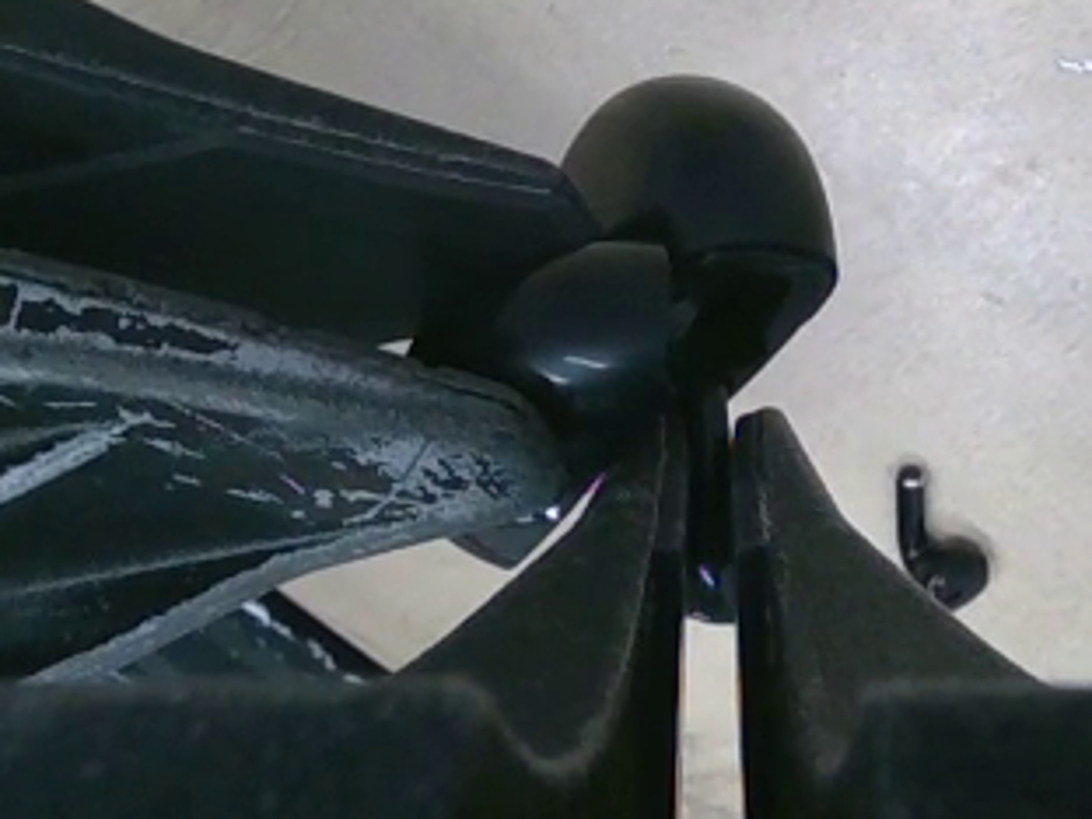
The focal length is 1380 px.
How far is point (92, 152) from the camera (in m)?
0.11
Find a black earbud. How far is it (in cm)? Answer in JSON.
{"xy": [946, 565], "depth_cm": 28.6}
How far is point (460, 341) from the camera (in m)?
0.13
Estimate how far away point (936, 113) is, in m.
0.24
